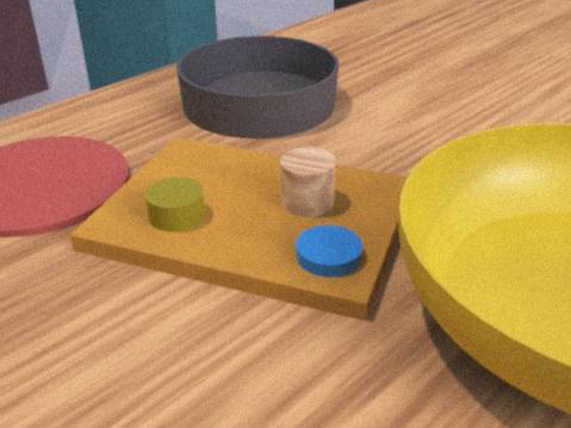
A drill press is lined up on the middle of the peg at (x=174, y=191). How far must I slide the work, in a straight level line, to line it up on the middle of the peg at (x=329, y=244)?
8.0 centimeters.
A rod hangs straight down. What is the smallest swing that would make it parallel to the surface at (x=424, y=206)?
29°.
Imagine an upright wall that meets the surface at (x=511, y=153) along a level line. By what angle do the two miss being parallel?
15°.
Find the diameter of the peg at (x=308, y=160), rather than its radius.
2.7 centimeters.
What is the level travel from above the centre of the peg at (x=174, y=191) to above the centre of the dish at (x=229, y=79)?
15.6 centimeters.
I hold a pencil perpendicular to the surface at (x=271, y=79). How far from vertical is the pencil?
0°.
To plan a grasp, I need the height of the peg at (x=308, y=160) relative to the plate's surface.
2.4 centimeters.
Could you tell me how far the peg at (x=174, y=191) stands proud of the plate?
1.4 centimeters.
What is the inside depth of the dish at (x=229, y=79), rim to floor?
2.6 centimeters.
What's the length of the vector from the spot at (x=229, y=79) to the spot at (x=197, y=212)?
19.5 centimeters.
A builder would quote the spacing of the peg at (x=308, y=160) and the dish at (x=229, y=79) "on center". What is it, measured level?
14.3 centimeters.
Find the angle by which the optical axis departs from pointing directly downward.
56°.
